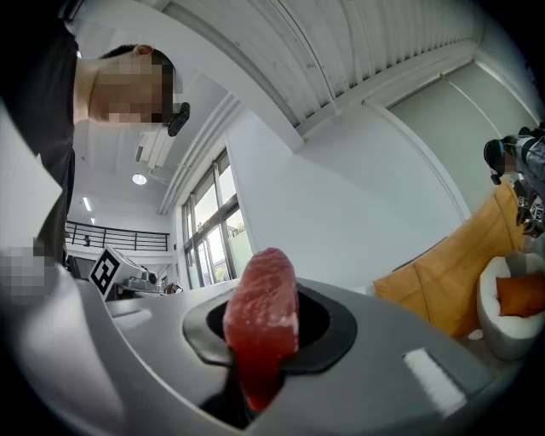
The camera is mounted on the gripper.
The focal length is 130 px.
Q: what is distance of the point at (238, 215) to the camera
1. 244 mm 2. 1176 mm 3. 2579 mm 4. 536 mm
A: 3
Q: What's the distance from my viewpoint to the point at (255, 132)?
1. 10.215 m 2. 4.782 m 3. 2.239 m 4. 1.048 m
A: 3
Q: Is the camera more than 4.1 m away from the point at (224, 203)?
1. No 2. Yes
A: 1
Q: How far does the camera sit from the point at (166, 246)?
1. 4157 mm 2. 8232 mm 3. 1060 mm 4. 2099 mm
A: 1
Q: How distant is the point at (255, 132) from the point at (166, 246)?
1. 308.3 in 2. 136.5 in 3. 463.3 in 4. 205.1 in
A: 4
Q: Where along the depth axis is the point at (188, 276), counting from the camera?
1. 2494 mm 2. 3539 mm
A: 2
